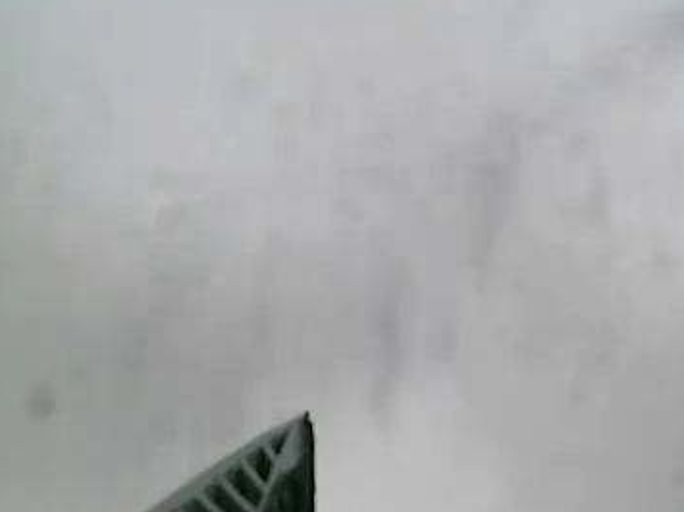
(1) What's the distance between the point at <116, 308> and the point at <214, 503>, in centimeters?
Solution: Roughly 10.3 centimeters.
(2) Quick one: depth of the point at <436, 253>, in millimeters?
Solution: Roughly 195 millimeters.
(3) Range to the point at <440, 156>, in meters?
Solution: Roughly 0.198 meters.
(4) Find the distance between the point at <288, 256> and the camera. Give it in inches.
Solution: Roughly 7.8 inches.
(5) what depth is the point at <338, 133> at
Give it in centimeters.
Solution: Roughly 20.2 centimeters.
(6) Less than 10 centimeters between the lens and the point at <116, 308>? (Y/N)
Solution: N.
